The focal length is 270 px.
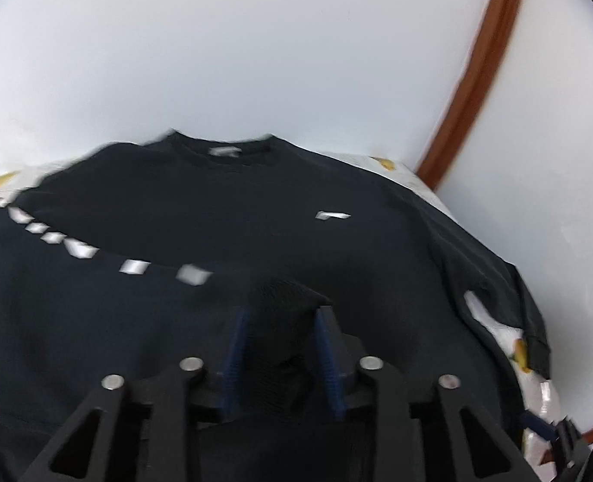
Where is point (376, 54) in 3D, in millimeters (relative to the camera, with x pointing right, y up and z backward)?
(148, 335, -378)

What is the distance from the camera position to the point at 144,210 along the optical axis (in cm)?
21.9

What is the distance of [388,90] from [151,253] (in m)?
0.50

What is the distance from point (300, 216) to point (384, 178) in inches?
7.45

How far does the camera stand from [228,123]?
15.53 inches

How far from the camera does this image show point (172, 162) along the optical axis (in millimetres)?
293

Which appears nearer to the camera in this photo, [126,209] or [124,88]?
[126,209]

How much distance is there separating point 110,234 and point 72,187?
11.7 centimetres

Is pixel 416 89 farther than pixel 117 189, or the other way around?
pixel 416 89

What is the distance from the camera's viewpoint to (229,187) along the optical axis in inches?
10.83

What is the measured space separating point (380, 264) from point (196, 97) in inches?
13.63

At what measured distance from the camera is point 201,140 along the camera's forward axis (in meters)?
0.34

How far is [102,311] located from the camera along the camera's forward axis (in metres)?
0.14

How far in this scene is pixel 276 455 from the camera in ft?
0.37

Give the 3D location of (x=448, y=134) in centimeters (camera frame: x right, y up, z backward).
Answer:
(38.4, 26.5, -55.2)

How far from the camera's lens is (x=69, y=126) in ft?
0.87

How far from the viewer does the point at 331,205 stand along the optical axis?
30.4 cm

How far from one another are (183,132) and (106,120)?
0.13 m

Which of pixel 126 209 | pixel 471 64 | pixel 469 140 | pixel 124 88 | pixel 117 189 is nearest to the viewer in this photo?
pixel 126 209

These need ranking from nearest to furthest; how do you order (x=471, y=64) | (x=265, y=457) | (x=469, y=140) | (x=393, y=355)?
(x=265, y=457) → (x=393, y=355) → (x=471, y=64) → (x=469, y=140)

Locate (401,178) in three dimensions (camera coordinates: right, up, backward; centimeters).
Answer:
(21.2, 12.5, -49.7)

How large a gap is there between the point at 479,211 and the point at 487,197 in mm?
43

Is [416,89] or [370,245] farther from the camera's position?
[416,89]
